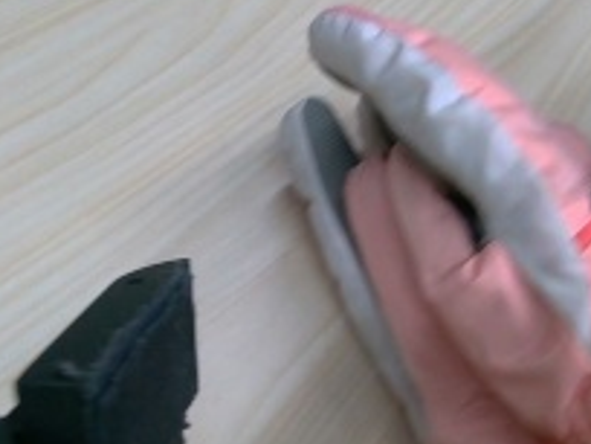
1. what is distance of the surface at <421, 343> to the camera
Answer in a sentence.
It's 17.9 centimetres away.
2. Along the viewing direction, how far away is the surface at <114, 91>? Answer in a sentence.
That's 26.1 centimetres.
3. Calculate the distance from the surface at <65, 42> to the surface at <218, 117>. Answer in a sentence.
They're about 7.4 centimetres apart.
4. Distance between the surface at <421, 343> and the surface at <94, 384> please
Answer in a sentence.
It comes to 12.7 centimetres.
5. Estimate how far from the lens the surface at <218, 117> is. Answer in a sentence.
That's 25.9 centimetres.
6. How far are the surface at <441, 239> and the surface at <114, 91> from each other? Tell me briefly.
15.5 centimetres
